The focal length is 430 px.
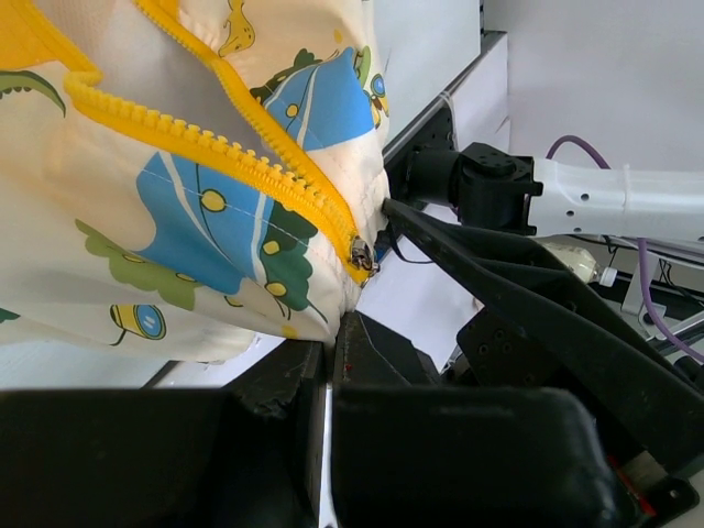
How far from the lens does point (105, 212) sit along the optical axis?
120 millimetres

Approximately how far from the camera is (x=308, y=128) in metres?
0.141

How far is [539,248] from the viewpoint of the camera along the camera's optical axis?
188 millimetres

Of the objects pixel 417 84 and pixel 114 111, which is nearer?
pixel 114 111

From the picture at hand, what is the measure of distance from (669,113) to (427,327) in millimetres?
452

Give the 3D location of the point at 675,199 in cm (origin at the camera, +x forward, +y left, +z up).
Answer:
(36.7, -27.8, 5.9)

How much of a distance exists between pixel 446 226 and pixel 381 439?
151mm

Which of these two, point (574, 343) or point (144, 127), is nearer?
point (144, 127)

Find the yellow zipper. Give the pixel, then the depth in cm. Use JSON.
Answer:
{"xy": [231, 154], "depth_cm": 11.0}

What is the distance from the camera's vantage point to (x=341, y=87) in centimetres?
14.0

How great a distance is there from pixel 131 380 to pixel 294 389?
26.7 centimetres

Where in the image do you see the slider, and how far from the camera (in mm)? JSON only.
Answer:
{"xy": [361, 261], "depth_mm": 137}

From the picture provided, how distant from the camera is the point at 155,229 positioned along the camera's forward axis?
0.382 ft

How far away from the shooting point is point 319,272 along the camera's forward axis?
0.118 metres

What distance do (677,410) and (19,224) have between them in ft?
0.646

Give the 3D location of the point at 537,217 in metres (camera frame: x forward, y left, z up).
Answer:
(0.409, -0.176, 0.048)

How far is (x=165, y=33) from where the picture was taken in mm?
232

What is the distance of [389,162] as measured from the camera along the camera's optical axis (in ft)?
1.541

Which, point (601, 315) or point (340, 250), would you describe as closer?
point (340, 250)
